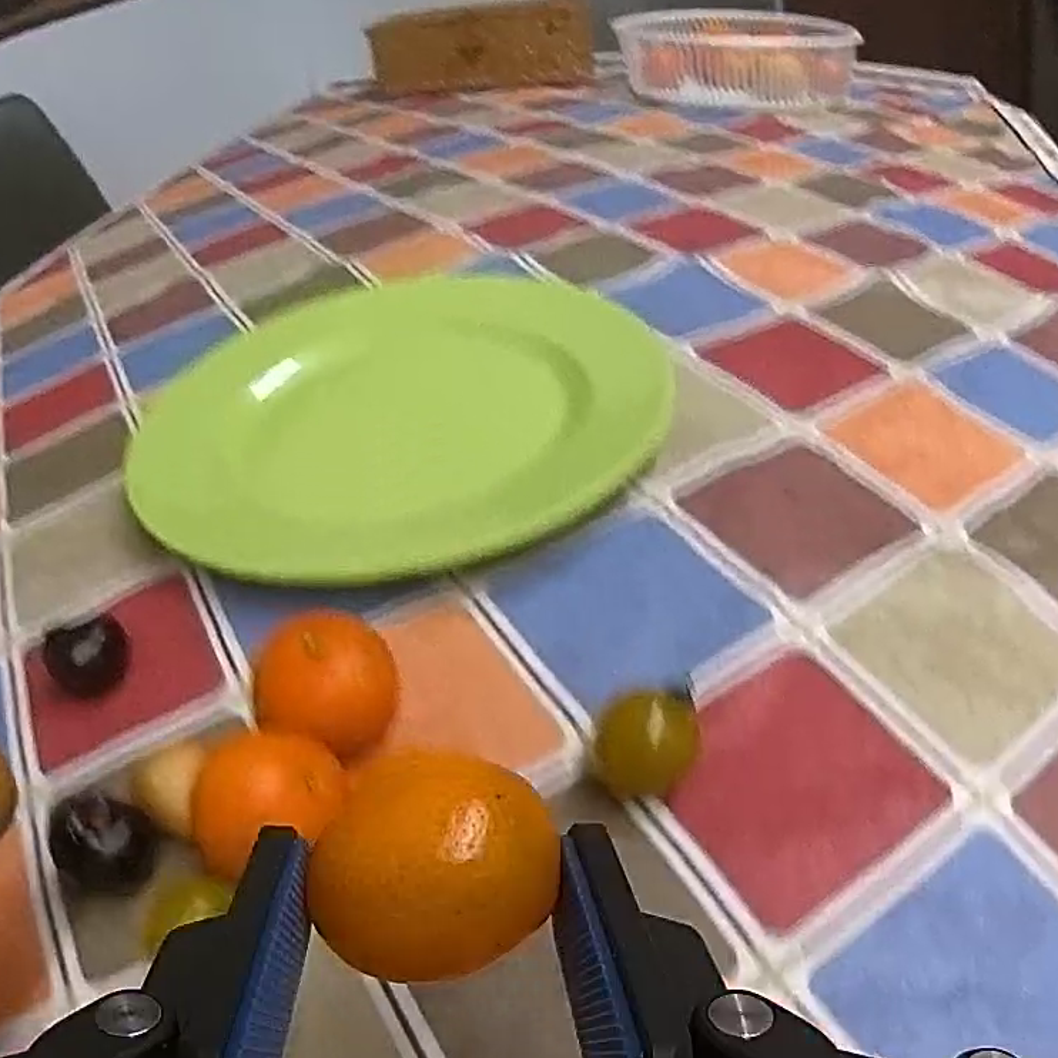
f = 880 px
**Which way must the camera pan, right or left, for the white basket @ (690, 57) to leave the frame without ever passing the middle?
(A) left
(B) right**
A

**Suppose scene points in front of the lens get negative z values. Which object's z is the minimum of the two, the orange @ (437, 861) or the separate green fruit @ (650, 733)?
(A) the orange
(B) the separate green fruit**
B

**Which object has less sideways clearance from the picture's left border, the separate green fruit @ (650, 733) or the orange @ (437, 861)?
(A) the separate green fruit
(B) the orange**
B

**Someone says the separate green fruit @ (650, 733) is nearer to the camera than the orange @ (437, 861). Are they right?
(A) yes
(B) no**
B

**With x increasing rightward in the image, would sorting the list [the separate green fruit @ (650, 733), the orange @ (437, 861)] by ascending x leave it unchanged?
(A) yes
(B) no**
B

